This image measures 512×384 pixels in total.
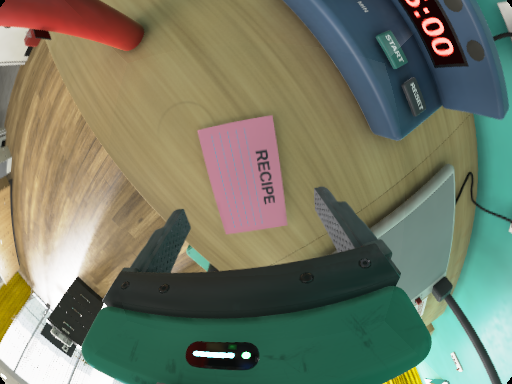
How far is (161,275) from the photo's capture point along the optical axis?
0.211 ft

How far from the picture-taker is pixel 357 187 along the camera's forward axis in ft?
0.683

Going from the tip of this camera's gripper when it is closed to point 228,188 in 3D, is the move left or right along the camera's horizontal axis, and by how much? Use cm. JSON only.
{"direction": "left", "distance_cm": 2.4}

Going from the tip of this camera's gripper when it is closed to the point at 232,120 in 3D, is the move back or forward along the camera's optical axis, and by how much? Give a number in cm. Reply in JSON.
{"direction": "forward", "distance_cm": 2.6}

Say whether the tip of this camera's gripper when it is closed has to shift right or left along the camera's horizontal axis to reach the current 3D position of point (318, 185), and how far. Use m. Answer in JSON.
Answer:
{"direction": "right", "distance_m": 0.076}

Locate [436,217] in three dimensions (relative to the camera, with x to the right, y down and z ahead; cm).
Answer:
(28.7, 4.1, 20.4)

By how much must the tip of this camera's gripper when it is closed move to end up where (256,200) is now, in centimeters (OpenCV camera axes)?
(0.6, -0.5, 5.9)

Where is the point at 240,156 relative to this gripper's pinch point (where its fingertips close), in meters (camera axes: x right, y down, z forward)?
(-0.010, -0.050, 0.038)

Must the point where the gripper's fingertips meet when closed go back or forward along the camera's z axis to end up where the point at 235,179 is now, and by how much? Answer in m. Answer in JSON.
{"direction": "forward", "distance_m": 0.048}

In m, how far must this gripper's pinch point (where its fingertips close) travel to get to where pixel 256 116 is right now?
0.092

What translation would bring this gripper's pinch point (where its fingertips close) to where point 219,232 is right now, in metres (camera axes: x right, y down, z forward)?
(-0.040, 0.037, 0.079)

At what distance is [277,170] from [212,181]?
0.231ft

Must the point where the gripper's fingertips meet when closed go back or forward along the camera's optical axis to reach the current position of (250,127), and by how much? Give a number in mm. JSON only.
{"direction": "forward", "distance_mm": 27}

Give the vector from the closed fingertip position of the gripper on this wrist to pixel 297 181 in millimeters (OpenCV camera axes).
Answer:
(51, -25, 53)

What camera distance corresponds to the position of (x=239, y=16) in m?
0.132

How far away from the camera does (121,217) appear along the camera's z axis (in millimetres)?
1249

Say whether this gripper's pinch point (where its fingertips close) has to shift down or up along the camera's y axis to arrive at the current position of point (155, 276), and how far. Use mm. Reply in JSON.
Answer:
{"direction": "down", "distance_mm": 20}

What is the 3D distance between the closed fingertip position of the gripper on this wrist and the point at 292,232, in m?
0.102

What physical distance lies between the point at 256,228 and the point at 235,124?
0.400 ft

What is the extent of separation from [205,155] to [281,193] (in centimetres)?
9.1
